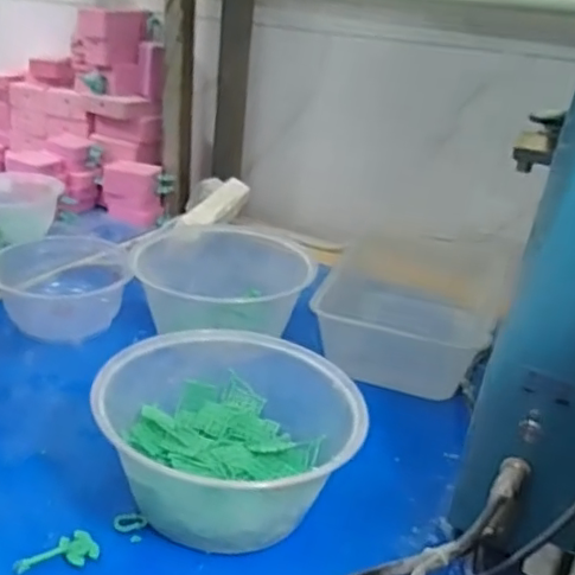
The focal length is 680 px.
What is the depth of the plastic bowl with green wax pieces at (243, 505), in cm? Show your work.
Edges: (95, 421), (370, 421)
Real size ≈ 19.0 cm
Size in the image = 370 - 95 = 275 px
Distance from the camera = focal length * real size / size in the image = 680 * 19.0 / 275 = 47.0 cm
